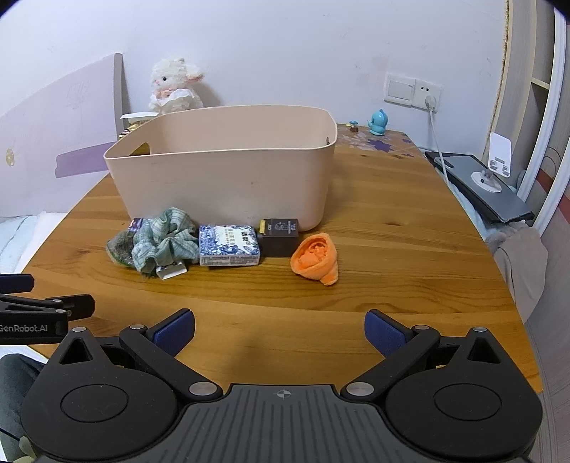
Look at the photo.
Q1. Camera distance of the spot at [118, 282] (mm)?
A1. 269 mm

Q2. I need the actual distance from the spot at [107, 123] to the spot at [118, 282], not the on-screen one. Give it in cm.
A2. 64.8 cm

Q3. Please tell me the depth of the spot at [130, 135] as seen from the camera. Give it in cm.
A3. 32.5 cm

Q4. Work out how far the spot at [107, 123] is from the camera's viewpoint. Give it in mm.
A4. 610 mm

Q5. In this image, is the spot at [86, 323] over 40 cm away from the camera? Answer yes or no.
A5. no

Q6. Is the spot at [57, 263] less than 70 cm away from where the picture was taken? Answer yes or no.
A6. yes

